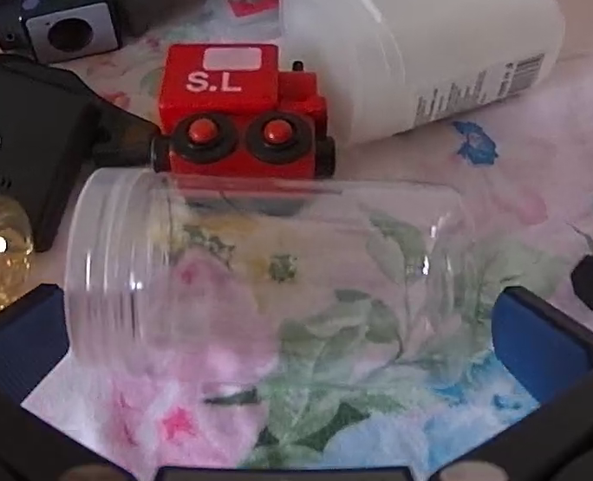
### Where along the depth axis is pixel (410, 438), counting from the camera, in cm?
~16.3 cm

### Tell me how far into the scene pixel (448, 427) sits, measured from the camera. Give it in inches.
~6.5 in

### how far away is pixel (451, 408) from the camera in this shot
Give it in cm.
~16.7 cm

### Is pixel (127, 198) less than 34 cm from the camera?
yes

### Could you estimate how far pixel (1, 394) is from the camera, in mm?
~78 mm

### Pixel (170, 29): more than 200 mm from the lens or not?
yes

